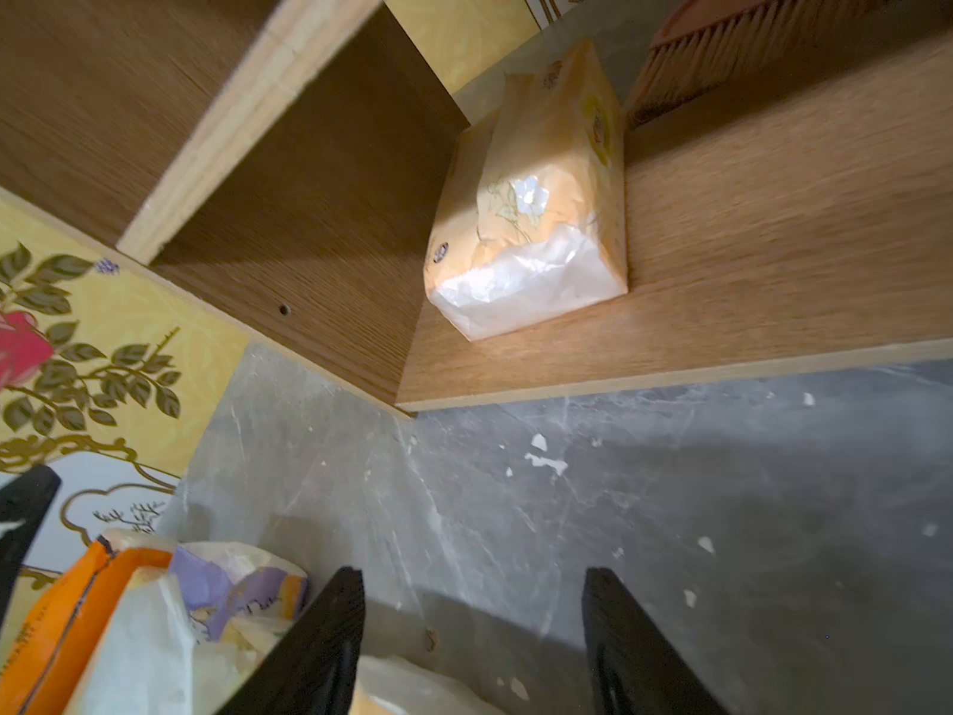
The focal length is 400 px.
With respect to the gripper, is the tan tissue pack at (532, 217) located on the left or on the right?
The tan tissue pack at (532, 217)? right.

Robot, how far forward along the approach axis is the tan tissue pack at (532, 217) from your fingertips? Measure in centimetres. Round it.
Still 11 cm.

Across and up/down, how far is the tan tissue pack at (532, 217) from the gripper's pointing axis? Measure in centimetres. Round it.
Move 3 cm right and 6 cm up.

